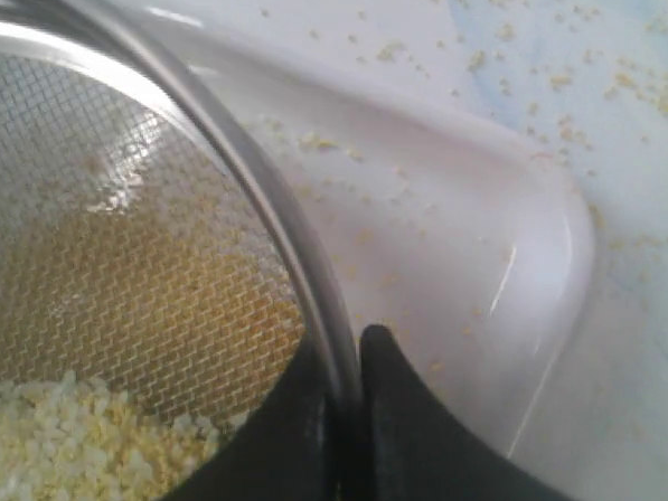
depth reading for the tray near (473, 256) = 143 mm
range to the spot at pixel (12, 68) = 131 mm
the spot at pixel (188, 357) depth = 141 mm
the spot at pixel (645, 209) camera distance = 139 mm
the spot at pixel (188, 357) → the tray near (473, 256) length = 77 mm
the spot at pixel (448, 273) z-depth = 144 mm
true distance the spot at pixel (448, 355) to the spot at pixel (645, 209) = 62 mm
